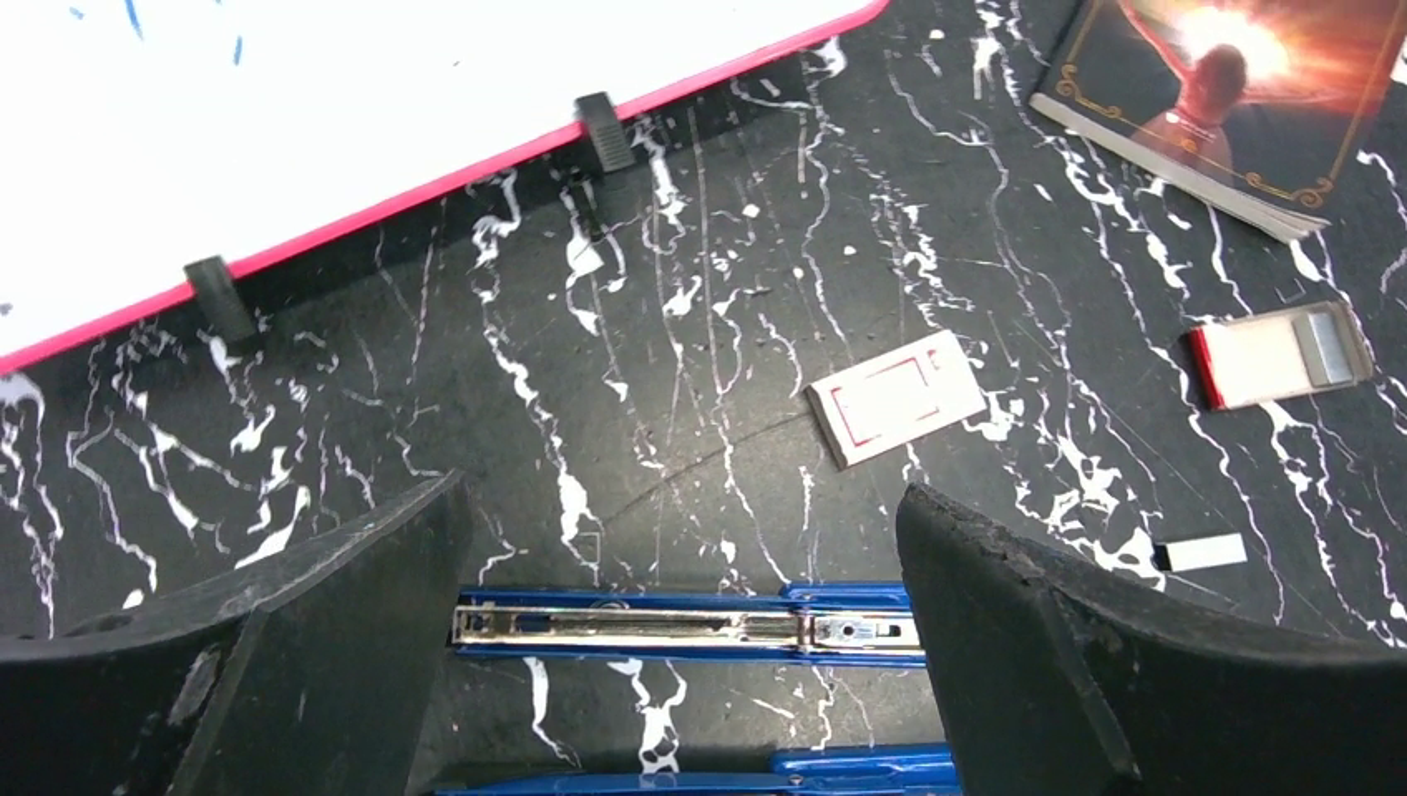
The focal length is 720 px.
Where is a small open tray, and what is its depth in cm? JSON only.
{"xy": [1278, 354], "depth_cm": 33.2}
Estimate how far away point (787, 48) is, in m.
0.291
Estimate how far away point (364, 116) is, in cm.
25.9
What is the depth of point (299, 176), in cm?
26.1
